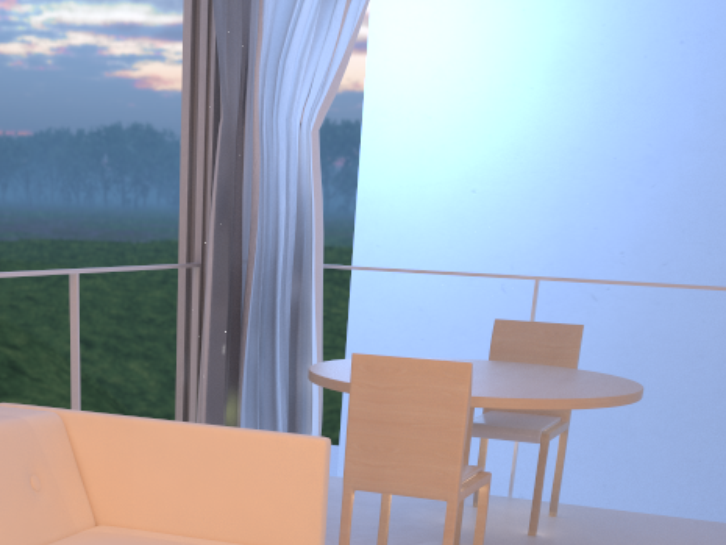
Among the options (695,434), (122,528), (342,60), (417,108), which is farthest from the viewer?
(417,108)

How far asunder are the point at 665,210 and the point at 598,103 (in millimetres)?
775

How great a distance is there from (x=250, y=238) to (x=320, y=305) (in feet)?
0.73

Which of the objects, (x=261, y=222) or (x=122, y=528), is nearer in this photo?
(x=122, y=528)

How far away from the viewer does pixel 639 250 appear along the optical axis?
29.9ft

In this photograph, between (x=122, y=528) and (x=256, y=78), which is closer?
(x=122, y=528)

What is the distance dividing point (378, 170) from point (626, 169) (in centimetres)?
163

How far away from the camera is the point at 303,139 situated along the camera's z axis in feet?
10.4

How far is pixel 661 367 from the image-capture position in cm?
906

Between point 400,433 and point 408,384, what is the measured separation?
2.9 inches

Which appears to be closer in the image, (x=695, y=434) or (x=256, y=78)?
(x=256, y=78)

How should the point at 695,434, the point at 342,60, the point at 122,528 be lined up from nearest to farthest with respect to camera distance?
the point at 122,528
the point at 342,60
the point at 695,434

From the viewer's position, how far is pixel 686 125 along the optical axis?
356 inches

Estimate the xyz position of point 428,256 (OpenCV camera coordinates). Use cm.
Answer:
(44, -7, 956)

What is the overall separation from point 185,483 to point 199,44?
1718mm

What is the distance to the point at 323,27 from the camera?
3161mm

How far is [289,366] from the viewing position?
10.4 feet

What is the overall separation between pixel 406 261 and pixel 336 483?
6419 millimetres

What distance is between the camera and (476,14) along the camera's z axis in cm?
945

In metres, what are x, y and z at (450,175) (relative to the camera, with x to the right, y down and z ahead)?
(0.56, -0.57, 9.51)

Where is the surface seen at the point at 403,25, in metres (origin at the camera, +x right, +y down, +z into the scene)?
(0.23, -1.46, 9.61)

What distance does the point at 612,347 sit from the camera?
916cm

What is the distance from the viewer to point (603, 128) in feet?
30.2
